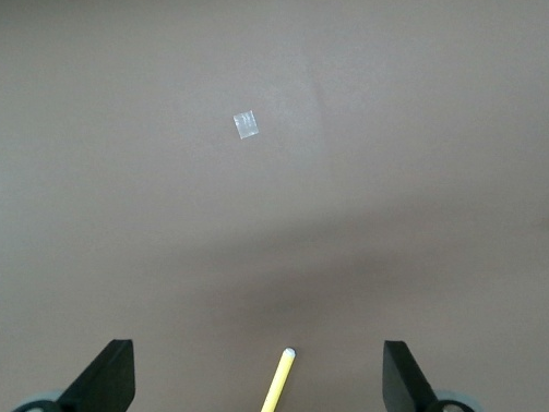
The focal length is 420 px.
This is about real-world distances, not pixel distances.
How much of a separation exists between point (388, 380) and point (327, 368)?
17.70 inches

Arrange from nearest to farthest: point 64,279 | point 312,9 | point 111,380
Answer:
1. point 111,380
2. point 312,9
3. point 64,279

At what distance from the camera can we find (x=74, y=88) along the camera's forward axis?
0.528 m

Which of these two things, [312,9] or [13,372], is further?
[13,372]

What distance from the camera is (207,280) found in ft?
1.812

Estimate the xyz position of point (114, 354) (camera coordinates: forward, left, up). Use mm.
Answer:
(139, 52, -48)

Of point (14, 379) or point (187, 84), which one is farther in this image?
point (14, 379)

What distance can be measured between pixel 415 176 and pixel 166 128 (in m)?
0.317

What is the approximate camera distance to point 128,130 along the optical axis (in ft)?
1.744

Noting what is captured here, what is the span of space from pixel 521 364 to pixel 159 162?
537 mm

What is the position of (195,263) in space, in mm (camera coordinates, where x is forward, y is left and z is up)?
(550, 101, -73)

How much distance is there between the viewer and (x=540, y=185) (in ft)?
1.703

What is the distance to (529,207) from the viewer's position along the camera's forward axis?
523 mm

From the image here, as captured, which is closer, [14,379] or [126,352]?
[126,352]

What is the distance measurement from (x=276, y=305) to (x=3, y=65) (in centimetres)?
45.9

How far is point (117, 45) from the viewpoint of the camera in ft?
1.703

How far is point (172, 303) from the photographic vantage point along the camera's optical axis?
1.832 feet

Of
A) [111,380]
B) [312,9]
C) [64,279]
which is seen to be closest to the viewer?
[111,380]

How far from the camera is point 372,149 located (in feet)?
1.714

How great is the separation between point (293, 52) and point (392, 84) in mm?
128

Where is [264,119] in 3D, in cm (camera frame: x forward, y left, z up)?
(52.3, 1.2, 10.8)

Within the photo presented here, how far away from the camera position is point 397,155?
52.2 centimetres

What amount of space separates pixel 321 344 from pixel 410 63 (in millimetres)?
375
